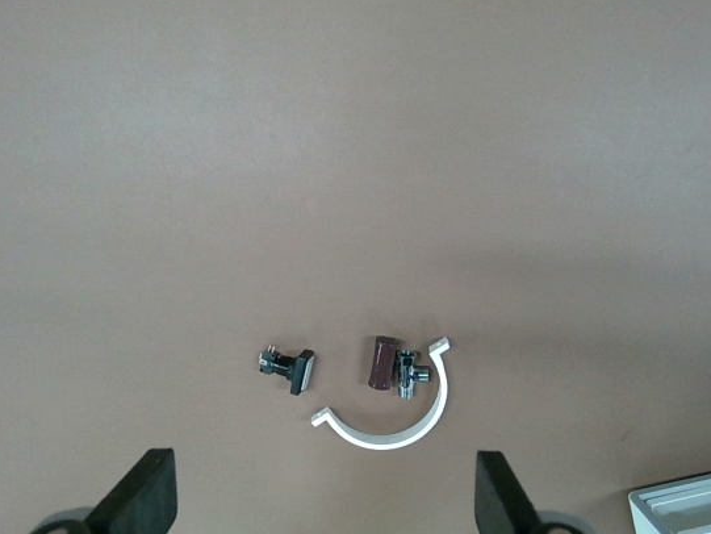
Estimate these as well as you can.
1. In terms of depth, which comes first from the camera: the surface at (x=231, y=514) or the surface at (x=224, y=17)?
the surface at (x=224, y=17)
2. Let me know the depth of the surface at (x=639, y=187).
0.594m
3. Tell me the distance between the camera and the surface at (x=534, y=401).
0.641m
4. What's the depth to the surface at (x=455, y=53)?
0.577m
5. What depth does the camera see the surface at (x=436, y=325) at?
0.629m
6. Compute the depth of the surface at (x=8, y=367) in camera coordinates.
0.660m
